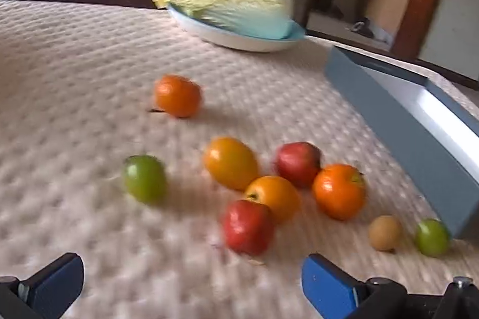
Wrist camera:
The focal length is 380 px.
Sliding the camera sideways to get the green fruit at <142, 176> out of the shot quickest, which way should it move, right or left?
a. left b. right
b
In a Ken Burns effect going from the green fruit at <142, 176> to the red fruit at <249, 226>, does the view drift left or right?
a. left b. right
b
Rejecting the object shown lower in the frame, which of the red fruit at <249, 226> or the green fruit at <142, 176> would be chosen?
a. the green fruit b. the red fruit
a
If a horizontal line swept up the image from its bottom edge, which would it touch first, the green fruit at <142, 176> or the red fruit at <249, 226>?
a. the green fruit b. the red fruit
b
